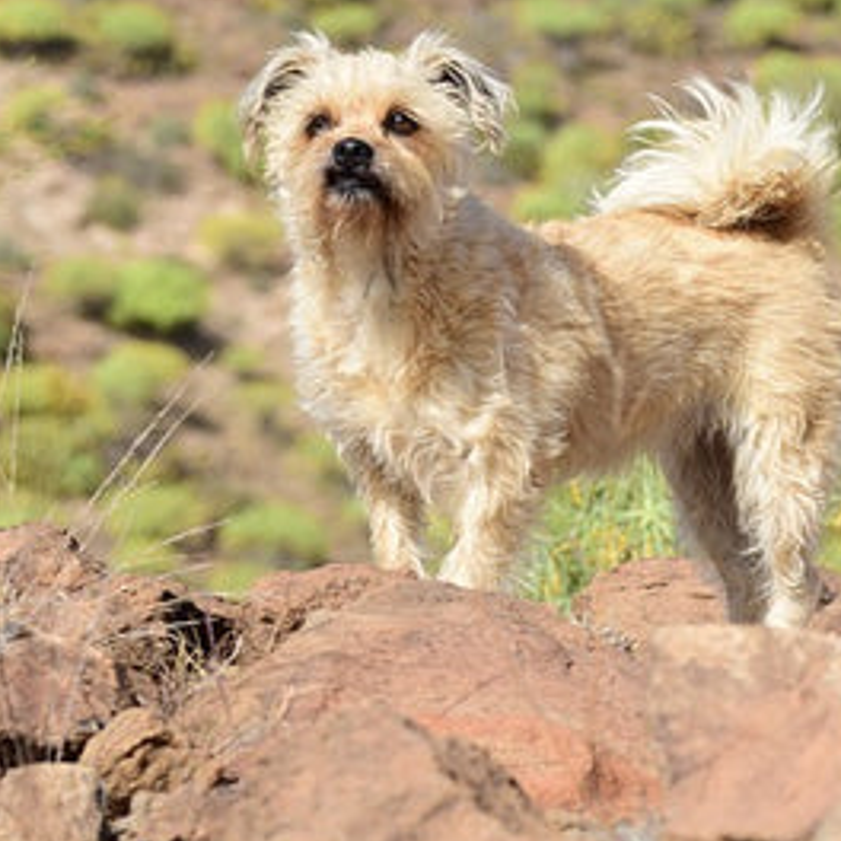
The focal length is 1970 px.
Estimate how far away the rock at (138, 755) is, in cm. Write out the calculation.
Edge pixels: (101, 802), (185, 749)
Physical size ≈ 20.1 cm
Size in the image = √((185 - 101)² + (802 - 749)²) = 99 px
Distance = focal length · physical size / size in the image = 1970 · 20.1 / 99 = 400.0 cm
